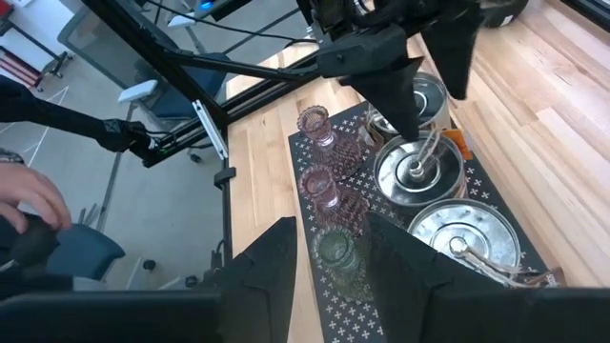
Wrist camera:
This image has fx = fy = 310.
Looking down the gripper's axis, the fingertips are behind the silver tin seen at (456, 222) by 11.4 centimeters.
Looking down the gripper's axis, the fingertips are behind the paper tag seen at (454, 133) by 17.8 centimeters.
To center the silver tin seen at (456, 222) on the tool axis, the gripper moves 10.9 centimeters right and 6.3 centimeters down.
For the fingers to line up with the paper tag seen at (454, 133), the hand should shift 12.8 centimeters right.
